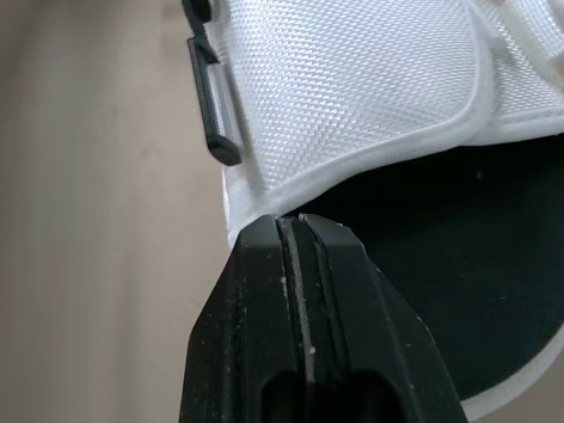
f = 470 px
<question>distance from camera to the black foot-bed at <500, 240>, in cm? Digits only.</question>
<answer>12.0</answer>
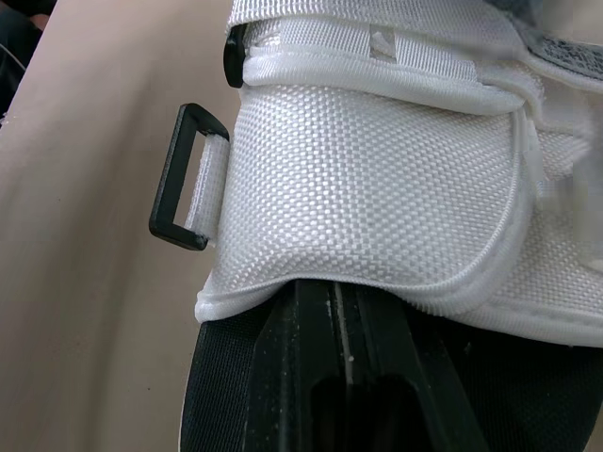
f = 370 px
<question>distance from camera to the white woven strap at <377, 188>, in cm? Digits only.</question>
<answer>7.0</answer>
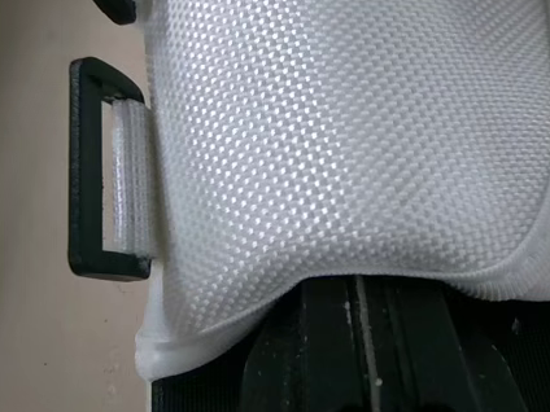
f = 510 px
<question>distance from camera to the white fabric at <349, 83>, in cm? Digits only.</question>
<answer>7.0</answer>
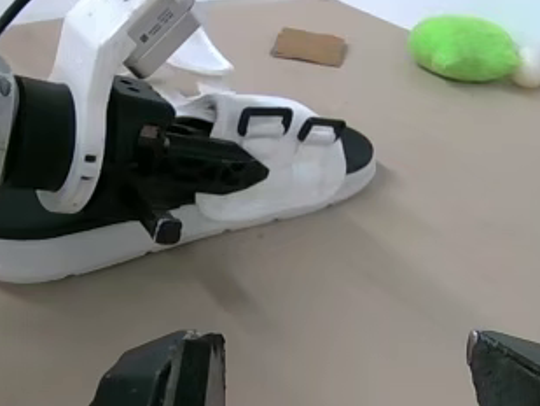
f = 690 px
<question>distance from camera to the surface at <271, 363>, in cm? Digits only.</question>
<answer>30.6</answer>
